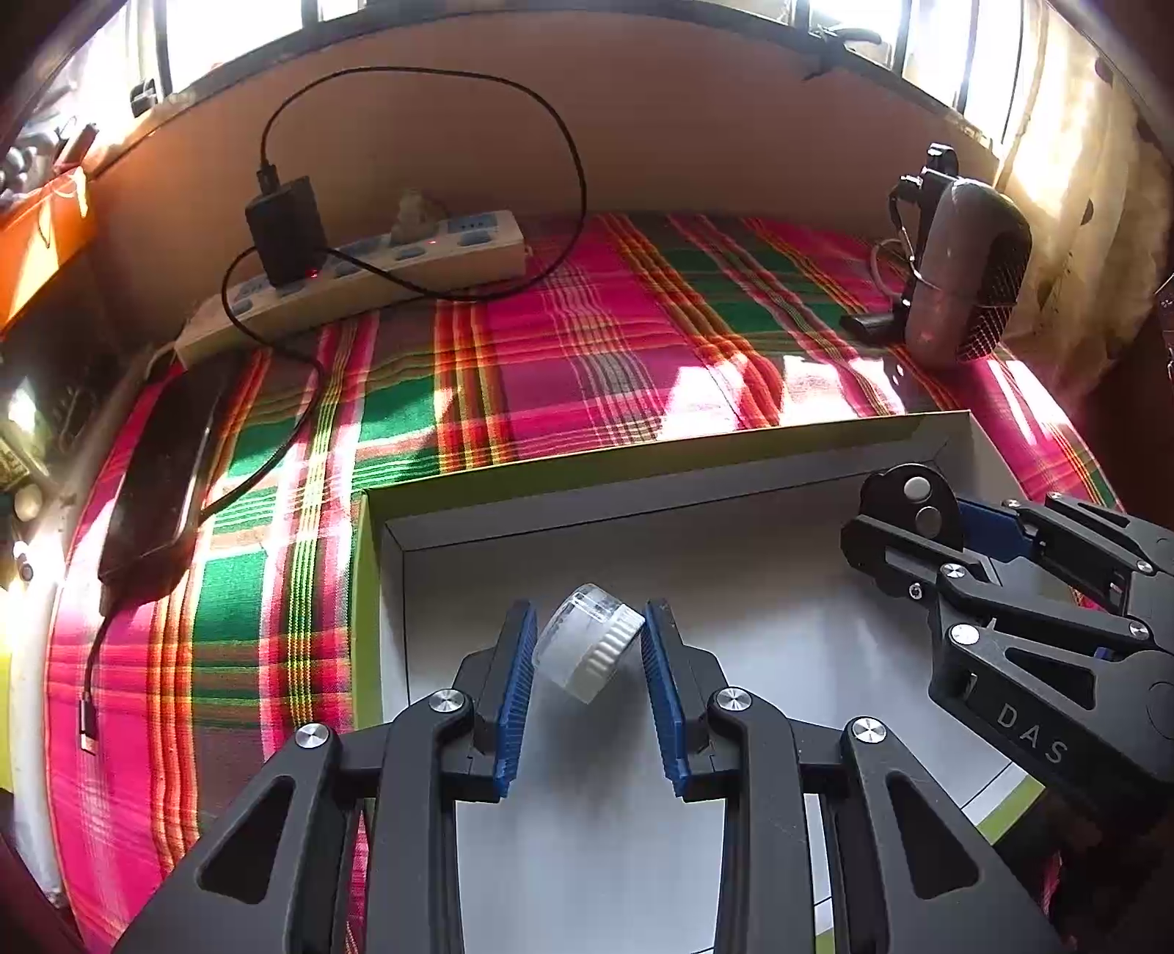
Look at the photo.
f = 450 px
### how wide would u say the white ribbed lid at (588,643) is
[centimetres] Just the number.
1.8

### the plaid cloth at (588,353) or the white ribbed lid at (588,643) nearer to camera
white ribbed lid

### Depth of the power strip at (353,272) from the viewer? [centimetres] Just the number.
22.4

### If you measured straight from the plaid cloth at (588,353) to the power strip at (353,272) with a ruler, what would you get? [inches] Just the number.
6.3

